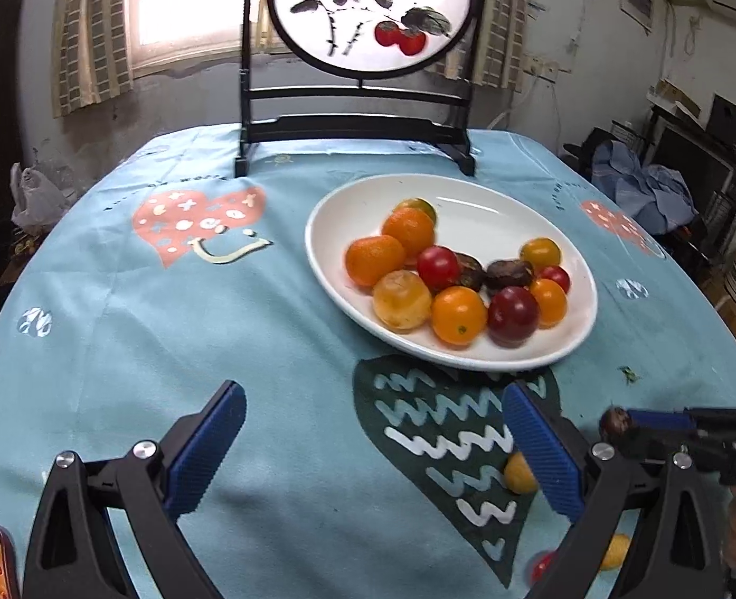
If you measured from the camera, would the surface at [528, 318] or the surface at [350, 480] be closer? Answer in JSON.
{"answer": "surface at [350, 480]"}
Is the surface at [326, 36] farther from the camera than the surface at [141, 378]? Answer in JSON.
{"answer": true}
Is the surface at [322, 522] located more distant from the camera compared to the surface at [243, 312]? Answer in JSON.
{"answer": false}
